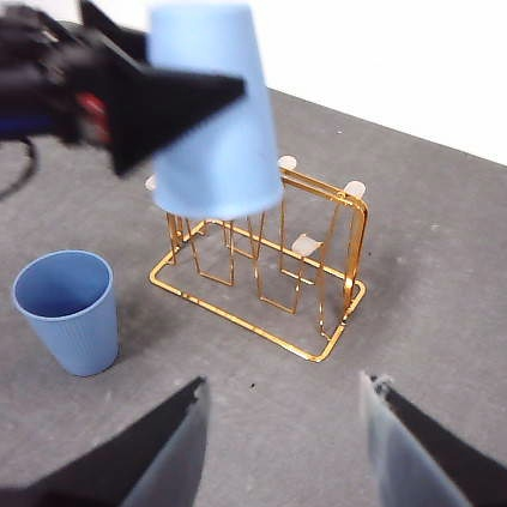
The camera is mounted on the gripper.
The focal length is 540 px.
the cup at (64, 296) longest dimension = 11.5 centimeters
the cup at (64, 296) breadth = 7.5 centimeters
